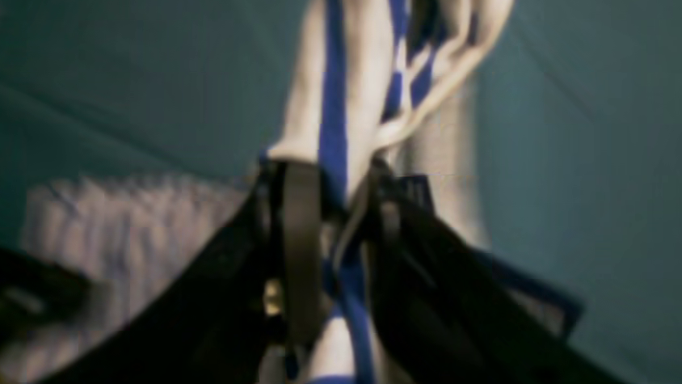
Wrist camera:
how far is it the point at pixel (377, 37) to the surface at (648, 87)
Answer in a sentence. It comes to 15.8 centimeters.
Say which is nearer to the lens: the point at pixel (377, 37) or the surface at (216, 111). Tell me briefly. Looks like the point at pixel (377, 37).
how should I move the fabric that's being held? Keep a firm pinch and lift slowly so the folds don't slip out.
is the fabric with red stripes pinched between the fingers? It's pinched, but the stripes are blue
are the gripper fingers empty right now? No, they're holding fabric
